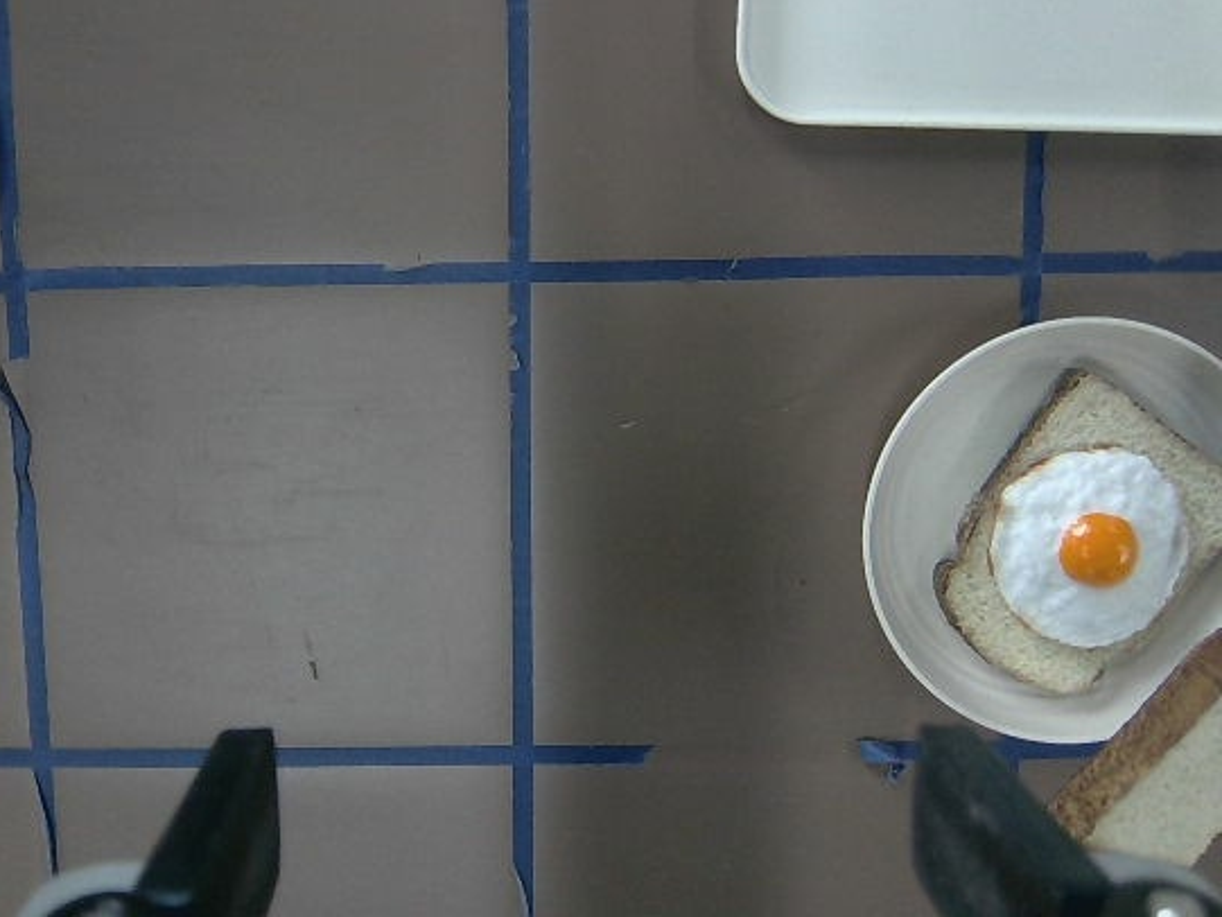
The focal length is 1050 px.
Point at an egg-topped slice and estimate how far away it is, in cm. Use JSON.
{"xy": [1089, 538], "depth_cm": 47.0}
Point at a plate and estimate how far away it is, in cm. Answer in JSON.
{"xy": [947, 441], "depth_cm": 49.3}
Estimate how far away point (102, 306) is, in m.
0.50
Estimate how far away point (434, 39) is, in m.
0.48
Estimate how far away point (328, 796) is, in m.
0.52
